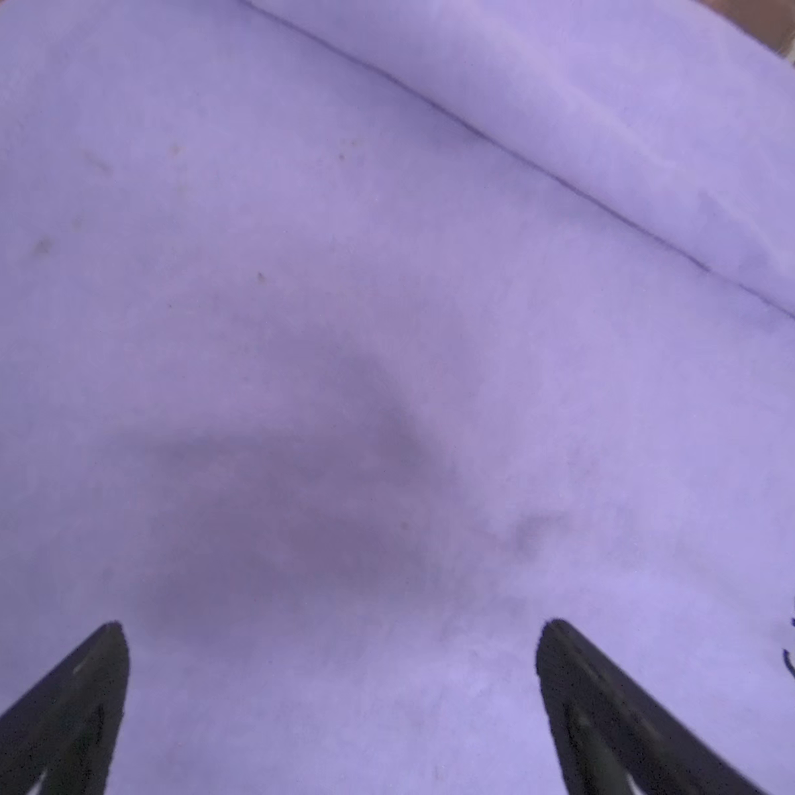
Per the wrist feed, pointing the jaws at the lavender cloth t-shirt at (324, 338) needs a move up.
Along the tool axis, the lavender cloth t-shirt sits beyond the tool tip by 6.7 cm.
